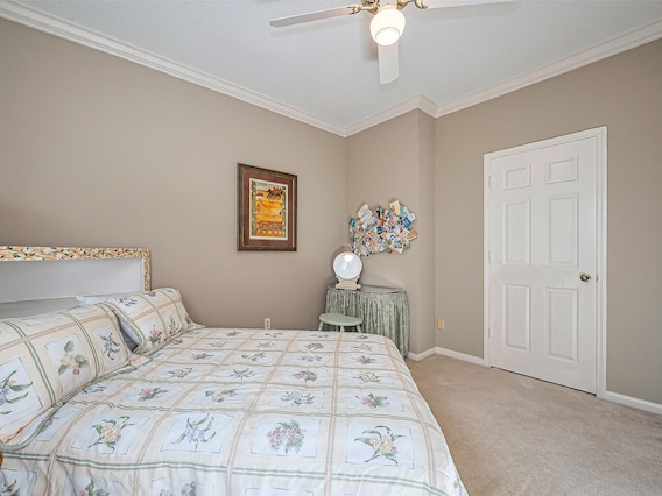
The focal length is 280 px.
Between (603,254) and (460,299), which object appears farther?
(460,299)

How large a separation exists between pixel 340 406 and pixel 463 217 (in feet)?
8.30

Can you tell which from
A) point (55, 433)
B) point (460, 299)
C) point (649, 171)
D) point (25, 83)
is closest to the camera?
point (55, 433)

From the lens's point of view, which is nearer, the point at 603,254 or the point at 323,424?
the point at 323,424

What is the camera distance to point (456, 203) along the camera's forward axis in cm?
305

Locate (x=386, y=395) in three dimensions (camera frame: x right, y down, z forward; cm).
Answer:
(22, 60, 115)

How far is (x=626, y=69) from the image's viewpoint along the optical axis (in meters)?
2.17

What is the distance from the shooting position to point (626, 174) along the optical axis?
2.16 m

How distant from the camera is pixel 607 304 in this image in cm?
223

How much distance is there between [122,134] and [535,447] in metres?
3.43

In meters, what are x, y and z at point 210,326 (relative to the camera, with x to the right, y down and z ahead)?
(-1.11, 0.72, 2.49)

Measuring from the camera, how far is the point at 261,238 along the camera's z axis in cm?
284

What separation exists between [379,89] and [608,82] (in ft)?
5.73

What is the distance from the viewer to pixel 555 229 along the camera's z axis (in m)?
2.48

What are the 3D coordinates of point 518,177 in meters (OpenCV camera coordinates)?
(1.72, -0.65, 2.67)

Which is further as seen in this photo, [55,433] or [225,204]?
[225,204]

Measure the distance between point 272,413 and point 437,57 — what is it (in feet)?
8.98

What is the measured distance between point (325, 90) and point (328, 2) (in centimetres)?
99

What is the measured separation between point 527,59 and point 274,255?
2.82 m

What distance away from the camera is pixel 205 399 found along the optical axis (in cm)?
109

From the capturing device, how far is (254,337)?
189 centimetres

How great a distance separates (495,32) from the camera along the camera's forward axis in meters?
2.04

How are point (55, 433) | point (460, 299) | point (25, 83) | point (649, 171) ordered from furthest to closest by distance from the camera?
1. point (460, 299)
2. point (649, 171)
3. point (25, 83)
4. point (55, 433)
